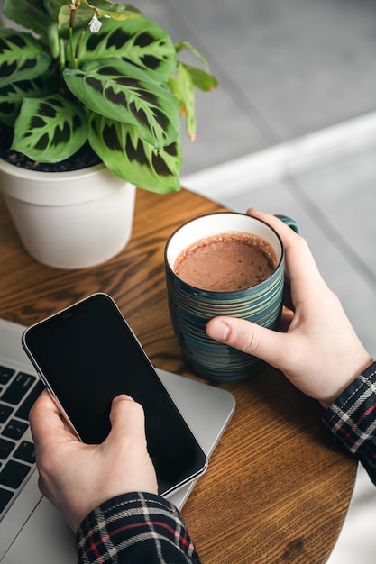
Estimate the teal ribbed mug at 219,298's real width, not how big it looks in the image. I need it in inches. Just the number.
3.3
open gripper how much for the smartphone at 105,373? I need it in inches. Just the number.
2.8
Along its longest axis, how long is the teal ribbed mug at 219,298? I need it in inches. Just the number.
4.8
Guess how far the teal ribbed mug at 219,298 is from the lens. I need it in inches. Just the number.
26.6
What's the length of the vector from the teal ribbed mug at 219,298 to the smartphone at 105,373? I need it in inches. Just the number.
3.9
What is the distance between the camera and the smartphone at 105,373? I need it in inches. Just the number.
27.6
